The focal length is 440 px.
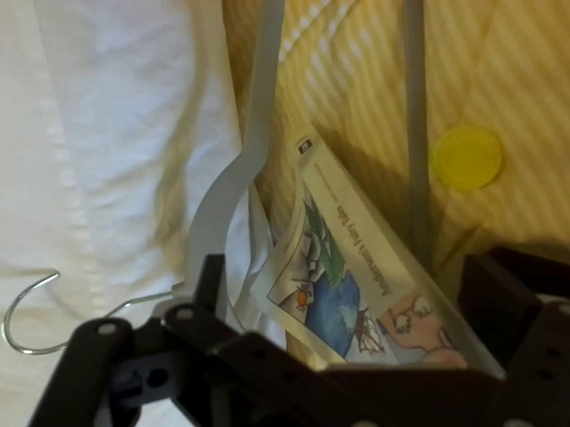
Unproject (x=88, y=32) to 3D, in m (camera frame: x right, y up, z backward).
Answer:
(-0.083, 0.077, -0.182)

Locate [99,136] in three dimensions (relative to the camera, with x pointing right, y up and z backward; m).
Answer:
(-0.085, 0.035, -0.196)

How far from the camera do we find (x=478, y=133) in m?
0.21

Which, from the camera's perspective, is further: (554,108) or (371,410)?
(554,108)

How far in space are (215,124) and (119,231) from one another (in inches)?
3.00

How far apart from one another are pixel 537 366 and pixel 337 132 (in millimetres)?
190

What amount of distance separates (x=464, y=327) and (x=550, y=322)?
46 millimetres

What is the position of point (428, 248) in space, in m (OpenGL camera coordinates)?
(0.080, -0.020, -0.250)

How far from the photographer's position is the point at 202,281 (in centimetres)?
13.4

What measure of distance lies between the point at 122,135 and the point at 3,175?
0.184 feet

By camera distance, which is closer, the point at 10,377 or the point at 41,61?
the point at 41,61

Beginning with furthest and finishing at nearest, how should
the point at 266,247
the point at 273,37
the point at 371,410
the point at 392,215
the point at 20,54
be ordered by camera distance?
the point at 266,247, the point at 392,215, the point at 273,37, the point at 20,54, the point at 371,410

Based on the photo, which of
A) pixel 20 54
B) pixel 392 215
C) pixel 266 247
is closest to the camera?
pixel 20 54

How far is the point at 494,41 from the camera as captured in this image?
0.653 ft

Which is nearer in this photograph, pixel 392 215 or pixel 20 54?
pixel 20 54

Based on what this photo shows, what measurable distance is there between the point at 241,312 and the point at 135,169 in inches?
4.23

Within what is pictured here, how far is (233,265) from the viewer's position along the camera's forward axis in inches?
9.89

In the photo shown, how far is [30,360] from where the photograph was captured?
22.6 cm

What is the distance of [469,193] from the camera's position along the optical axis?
22.7 centimetres

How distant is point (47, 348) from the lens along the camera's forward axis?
0.740ft

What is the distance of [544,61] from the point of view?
0.19 metres

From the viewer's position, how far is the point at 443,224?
0.788 ft

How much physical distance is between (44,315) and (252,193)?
5.88 inches
